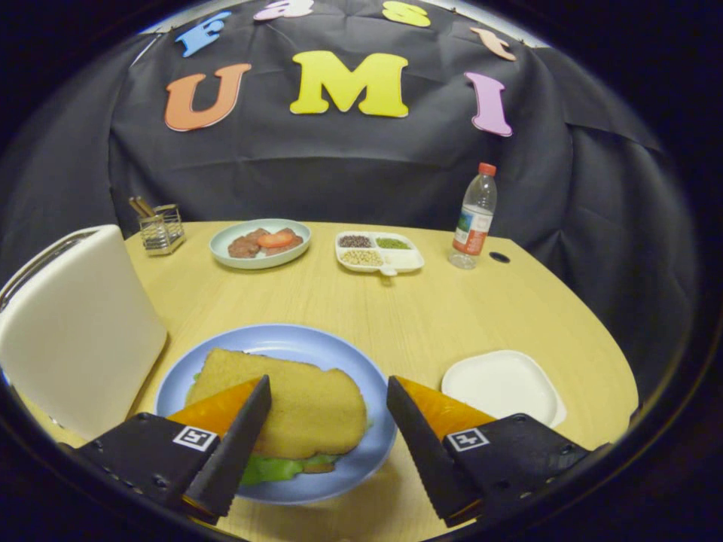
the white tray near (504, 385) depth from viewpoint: 20.5 centimeters.
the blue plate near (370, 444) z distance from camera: 13.3 centimeters.
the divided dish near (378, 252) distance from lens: 45.0 centimeters.
